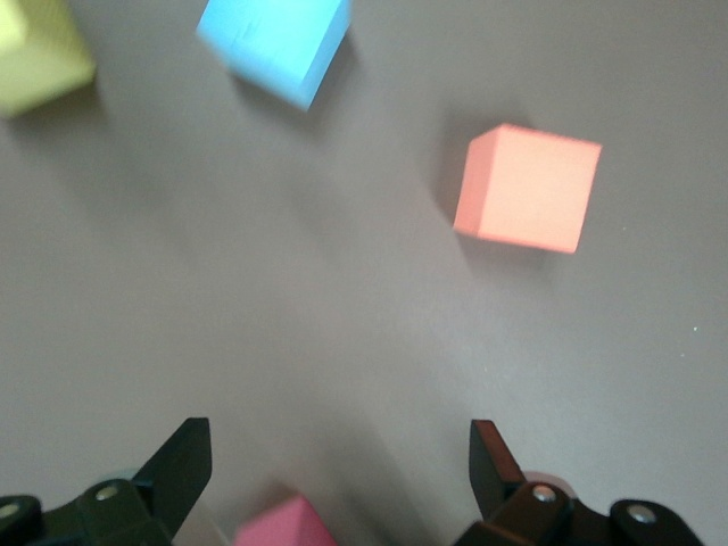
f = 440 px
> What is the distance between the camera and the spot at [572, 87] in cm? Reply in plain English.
Close to 29.9 cm.
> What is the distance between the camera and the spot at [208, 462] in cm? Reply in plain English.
Close to 15.2 cm.
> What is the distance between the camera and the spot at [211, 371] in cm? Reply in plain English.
Close to 31.9 cm.
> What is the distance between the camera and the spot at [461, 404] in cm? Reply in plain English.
Close to 33.1 cm.
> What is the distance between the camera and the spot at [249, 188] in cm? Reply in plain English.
Close to 30.0 cm.
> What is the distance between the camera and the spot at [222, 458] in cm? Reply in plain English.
Close to 33.0 cm.
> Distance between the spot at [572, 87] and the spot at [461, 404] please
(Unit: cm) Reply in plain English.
I get 23.9 cm.
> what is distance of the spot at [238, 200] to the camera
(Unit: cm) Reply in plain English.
30.1 cm from the camera.
